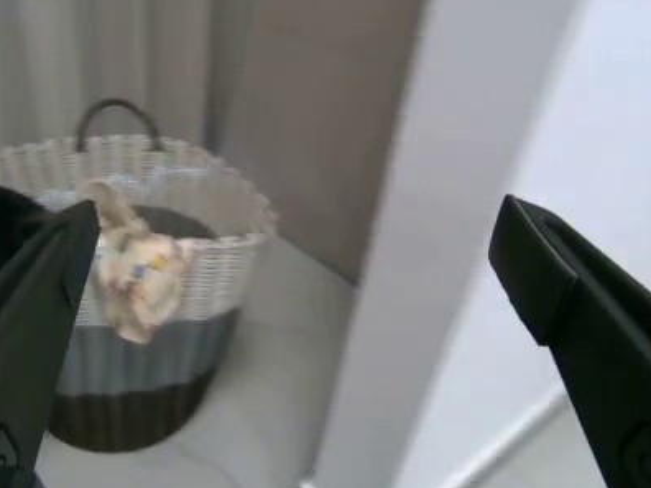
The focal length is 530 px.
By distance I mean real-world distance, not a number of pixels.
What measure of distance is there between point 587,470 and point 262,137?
1.152 meters

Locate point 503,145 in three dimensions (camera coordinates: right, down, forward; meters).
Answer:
(0.134, -0.076, 0.423)

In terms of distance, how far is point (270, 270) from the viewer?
4.677 feet

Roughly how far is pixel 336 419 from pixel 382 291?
22.8 centimetres

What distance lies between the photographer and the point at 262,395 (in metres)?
1.085

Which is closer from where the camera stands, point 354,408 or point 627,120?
point 627,120

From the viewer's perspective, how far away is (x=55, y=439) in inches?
34.79

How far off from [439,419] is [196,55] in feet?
4.338

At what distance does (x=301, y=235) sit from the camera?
1.574 metres

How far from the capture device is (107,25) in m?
1.337

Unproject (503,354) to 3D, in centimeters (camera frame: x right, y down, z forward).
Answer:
(20.0, 12.5, 63.7)

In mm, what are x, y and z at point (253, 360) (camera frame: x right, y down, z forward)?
(-160, 256, 1156)

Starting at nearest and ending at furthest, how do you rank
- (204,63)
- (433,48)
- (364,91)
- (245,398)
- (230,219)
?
1. (433,48)
2. (230,219)
3. (245,398)
4. (364,91)
5. (204,63)

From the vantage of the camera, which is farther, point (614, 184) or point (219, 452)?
point (219, 452)

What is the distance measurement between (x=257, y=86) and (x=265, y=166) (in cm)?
24.4

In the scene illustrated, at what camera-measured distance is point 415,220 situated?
0.507 metres

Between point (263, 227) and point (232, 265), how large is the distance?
0.325 ft

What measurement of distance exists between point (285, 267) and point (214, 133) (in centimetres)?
59.6

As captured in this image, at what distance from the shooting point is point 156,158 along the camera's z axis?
0.912 m

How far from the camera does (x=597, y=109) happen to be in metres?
0.454

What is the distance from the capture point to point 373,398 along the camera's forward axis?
630 mm

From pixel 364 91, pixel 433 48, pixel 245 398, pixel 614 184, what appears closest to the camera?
pixel 433 48

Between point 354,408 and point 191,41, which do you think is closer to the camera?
point 354,408
